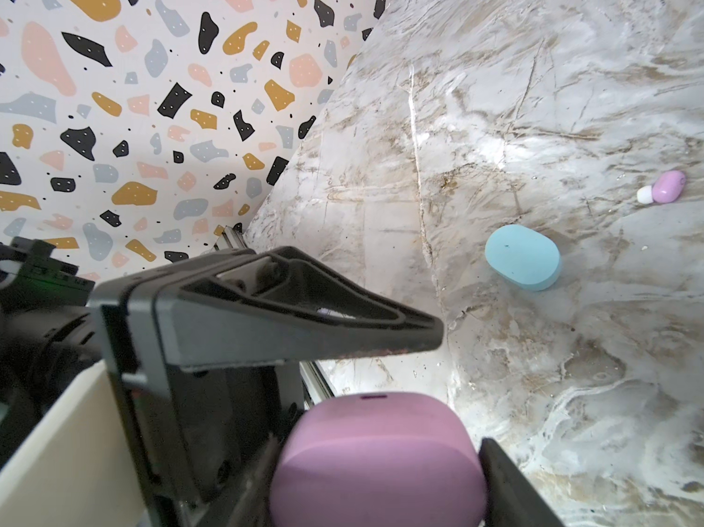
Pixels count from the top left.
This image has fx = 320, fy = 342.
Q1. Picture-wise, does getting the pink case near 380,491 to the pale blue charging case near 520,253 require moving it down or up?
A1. Up.

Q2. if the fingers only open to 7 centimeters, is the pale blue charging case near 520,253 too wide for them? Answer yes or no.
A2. No.

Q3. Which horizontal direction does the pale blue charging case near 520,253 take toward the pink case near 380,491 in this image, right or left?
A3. Left.

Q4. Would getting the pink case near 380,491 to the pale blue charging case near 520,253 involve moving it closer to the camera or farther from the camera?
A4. Farther.

